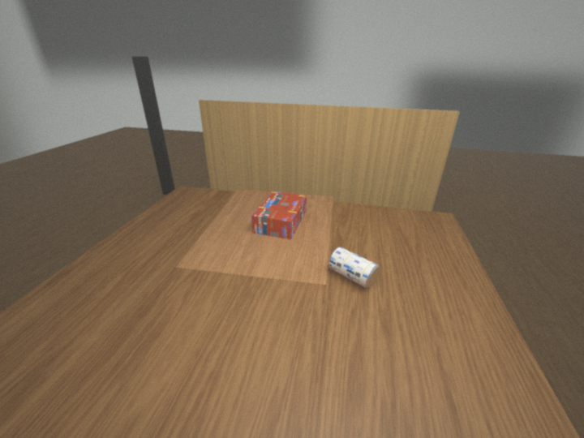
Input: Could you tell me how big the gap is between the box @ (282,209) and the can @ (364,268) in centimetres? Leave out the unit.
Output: 18.1
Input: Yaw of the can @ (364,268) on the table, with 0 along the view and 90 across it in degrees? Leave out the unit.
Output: 47
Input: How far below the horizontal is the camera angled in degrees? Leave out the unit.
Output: 29
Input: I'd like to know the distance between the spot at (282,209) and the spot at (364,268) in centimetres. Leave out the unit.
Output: 36.7
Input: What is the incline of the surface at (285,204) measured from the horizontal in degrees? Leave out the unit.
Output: 0
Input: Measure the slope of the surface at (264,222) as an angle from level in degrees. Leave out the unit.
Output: 90
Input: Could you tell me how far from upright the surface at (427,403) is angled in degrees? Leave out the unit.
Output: 90
